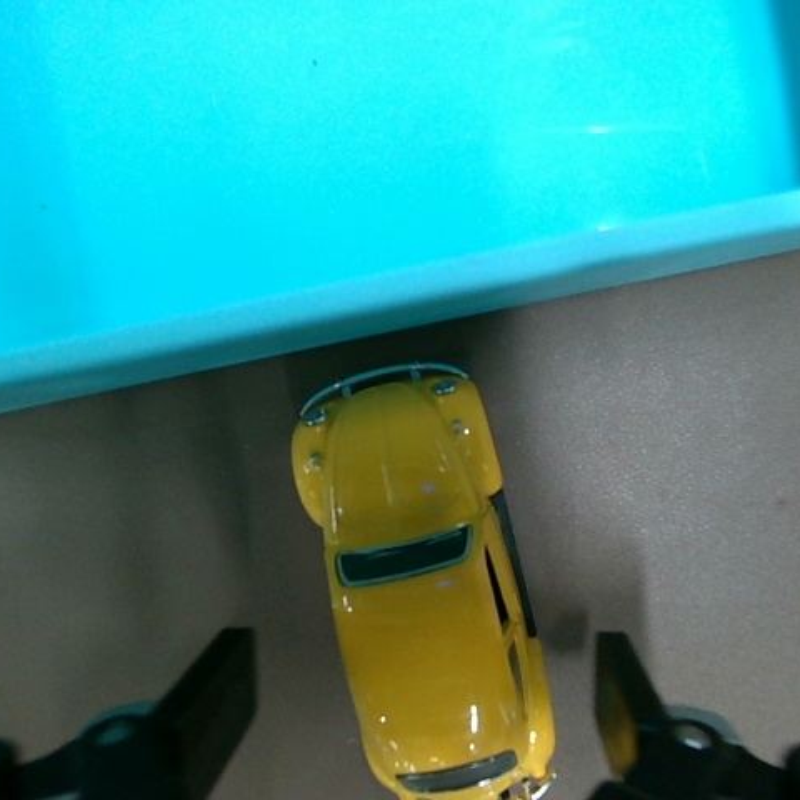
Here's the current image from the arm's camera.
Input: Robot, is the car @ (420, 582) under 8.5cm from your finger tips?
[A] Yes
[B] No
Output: [A]
